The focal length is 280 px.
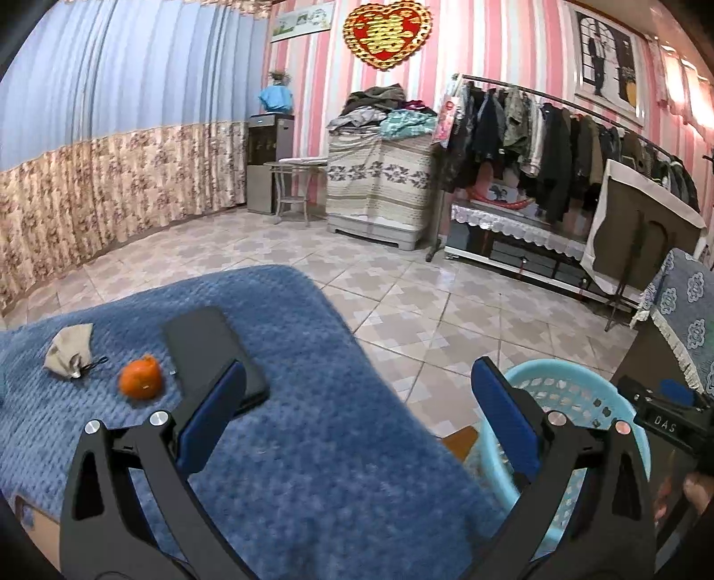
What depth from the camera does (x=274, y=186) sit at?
8.167 ft

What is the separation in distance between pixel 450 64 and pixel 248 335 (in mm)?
2414

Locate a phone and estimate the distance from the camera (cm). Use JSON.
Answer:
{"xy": [209, 352], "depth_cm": 24.3}

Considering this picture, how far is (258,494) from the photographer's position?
14.4cm

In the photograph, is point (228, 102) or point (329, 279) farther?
point (228, 102)

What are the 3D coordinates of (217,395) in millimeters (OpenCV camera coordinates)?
(-47, 38, 79)

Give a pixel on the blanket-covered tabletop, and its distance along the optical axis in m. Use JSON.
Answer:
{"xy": [312, 338], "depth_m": 0.299}

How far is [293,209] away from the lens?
2.59 metres

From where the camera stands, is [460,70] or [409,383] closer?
[409,383]

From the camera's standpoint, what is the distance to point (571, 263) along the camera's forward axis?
1.52 meters

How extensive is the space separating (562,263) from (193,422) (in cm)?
211.8

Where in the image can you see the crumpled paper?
(69, 350)

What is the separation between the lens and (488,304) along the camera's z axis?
4.612 feet

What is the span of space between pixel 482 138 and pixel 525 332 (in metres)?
1.14

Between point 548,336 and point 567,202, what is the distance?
0.87 metres

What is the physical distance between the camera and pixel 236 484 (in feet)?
0.48

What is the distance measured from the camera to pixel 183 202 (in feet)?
7.07

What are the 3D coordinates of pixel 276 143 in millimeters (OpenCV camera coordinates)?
(-767, -1339, 2312)

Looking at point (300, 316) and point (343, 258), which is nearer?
point (300, 316)

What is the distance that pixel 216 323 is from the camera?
0.28 m
